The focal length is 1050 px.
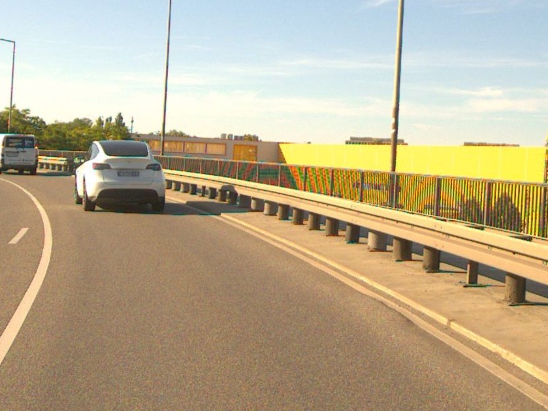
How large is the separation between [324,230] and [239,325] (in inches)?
373

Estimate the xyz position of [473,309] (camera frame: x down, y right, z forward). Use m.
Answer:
(0.89, 1.79, 9.64)

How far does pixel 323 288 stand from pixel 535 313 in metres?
2.87

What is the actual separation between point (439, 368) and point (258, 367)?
1249 mm

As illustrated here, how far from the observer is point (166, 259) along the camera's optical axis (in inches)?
558

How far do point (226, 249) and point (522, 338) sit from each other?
8181 millimetres

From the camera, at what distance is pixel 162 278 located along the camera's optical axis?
12229 mm

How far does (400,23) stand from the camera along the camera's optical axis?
79.6 feet

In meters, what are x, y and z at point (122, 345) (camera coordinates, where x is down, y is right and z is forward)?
(1.02, -1.15, 8.04)

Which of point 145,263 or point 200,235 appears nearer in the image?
point 145,263

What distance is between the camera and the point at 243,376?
7079 mm

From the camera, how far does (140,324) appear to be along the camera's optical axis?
8.98 metres

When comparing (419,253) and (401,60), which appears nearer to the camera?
(419,253)

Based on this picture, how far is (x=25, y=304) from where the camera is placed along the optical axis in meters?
10.1

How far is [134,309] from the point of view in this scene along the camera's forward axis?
390 inches

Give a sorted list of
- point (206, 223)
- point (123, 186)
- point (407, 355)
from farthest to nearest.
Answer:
point (123, 186) > point (206, 223) > point (407, 355)

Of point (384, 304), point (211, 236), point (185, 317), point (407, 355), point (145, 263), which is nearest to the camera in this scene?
point (407, 355)

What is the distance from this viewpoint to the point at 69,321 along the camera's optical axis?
9.05 meters

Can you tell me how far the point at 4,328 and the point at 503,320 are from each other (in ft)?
13.6

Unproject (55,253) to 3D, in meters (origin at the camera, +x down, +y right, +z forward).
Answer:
(0.65, -3.11, 14.98)

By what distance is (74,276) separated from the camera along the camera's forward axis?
1225 centimetres

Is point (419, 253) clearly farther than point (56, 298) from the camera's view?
Yes

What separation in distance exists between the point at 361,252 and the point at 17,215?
9.96m
